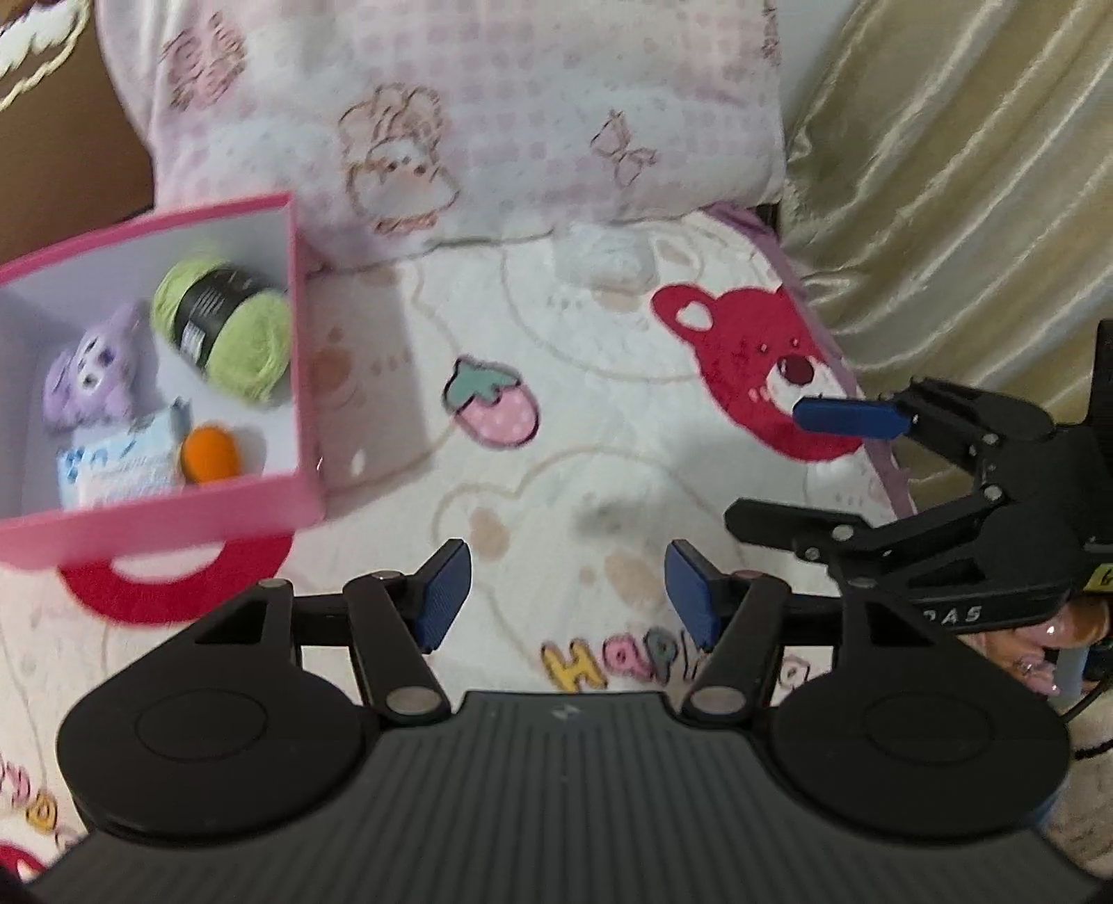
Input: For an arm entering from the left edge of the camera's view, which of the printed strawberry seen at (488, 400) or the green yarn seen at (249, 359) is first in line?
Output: The green yarn
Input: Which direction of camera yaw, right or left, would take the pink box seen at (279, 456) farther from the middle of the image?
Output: Right
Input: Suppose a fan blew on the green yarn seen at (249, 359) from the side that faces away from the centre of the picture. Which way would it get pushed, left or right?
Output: Right
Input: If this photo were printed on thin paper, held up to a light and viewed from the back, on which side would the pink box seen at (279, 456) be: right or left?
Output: Right
